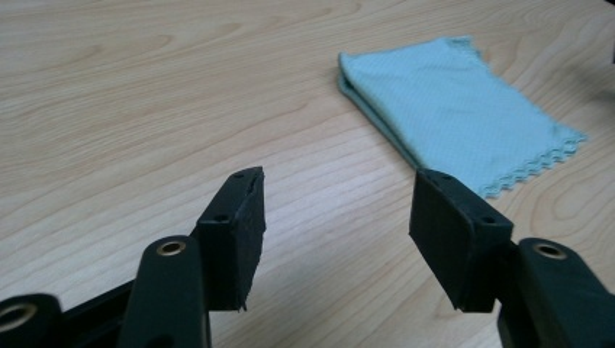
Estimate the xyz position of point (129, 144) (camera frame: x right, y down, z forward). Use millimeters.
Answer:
(-86, -14, 152)

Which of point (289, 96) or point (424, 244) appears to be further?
point (289, 96)

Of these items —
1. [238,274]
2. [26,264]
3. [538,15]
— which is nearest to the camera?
[238,274]

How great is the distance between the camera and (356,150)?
0.174m

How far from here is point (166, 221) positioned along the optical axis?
0.132m

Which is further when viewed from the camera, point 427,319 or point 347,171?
point 347,171

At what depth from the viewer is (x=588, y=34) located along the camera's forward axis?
1.055 ft

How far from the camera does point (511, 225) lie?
6.6cm

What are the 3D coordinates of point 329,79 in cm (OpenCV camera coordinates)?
(1.6, -6.3, 20.8)

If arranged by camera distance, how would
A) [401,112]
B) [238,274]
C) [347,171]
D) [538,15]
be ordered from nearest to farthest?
[238,274] < [347,171] < [401,112] < [538,15]

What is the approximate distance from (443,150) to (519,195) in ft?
0.155

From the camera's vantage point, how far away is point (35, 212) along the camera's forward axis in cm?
12.5

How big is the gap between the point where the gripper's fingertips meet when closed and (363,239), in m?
0.040

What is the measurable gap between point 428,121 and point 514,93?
87mm

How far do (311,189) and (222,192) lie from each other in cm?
7.5

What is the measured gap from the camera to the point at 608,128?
225 millimetres

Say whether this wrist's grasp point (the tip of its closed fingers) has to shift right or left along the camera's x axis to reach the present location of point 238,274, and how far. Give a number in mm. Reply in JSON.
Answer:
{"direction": "left", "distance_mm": 26}

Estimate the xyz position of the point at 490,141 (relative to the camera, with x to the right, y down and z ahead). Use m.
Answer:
(0.114, -0.020, 0.193)

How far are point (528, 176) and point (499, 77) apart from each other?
100 mm

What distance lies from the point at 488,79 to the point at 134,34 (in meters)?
0.253

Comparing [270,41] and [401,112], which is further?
[270,41]

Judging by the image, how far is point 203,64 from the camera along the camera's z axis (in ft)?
0.644

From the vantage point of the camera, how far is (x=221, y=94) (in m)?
0.183

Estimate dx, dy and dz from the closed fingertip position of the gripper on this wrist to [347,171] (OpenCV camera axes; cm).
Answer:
(1.1, -0.8, 5.1)

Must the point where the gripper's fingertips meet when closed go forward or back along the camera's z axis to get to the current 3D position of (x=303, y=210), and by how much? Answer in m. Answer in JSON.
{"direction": "forward", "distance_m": 0.033}

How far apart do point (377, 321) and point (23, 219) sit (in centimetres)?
14.4

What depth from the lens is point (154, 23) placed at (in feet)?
0.703
